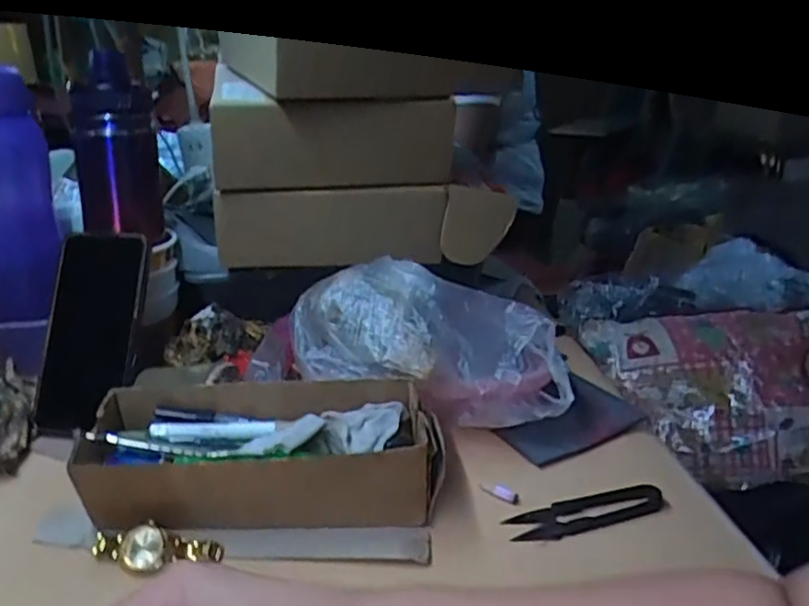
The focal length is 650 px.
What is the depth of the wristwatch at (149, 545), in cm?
39.4
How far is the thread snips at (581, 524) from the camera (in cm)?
40.8
